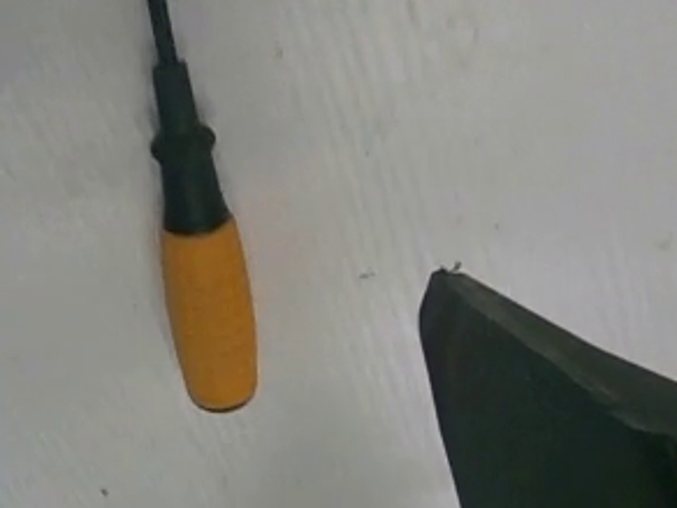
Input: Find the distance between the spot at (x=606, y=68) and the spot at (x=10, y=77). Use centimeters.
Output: 14.7 cm.
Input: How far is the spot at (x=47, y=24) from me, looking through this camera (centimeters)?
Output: 22.4 cm.
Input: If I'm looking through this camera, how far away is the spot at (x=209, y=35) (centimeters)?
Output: 23.4 cm.
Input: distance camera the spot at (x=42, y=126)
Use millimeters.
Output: 238 mm.
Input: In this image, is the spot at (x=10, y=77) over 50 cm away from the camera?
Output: No.
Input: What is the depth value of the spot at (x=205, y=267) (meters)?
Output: 0.251 m.
